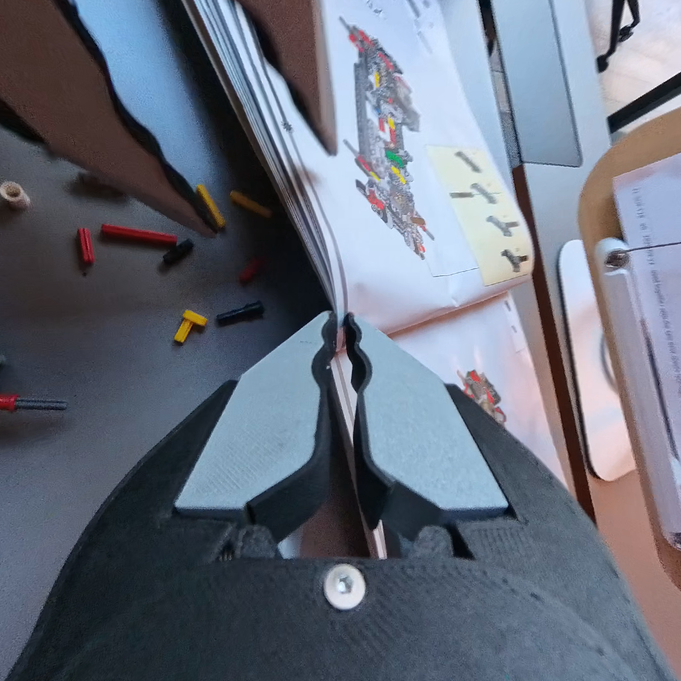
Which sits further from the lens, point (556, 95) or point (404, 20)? point (556, 95)
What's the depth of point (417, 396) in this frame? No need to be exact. approximately 9 centimetres
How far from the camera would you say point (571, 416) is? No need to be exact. approximately 30 centimetres
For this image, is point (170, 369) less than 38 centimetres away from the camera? yep
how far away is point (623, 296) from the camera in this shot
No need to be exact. approximately 22 centimetres
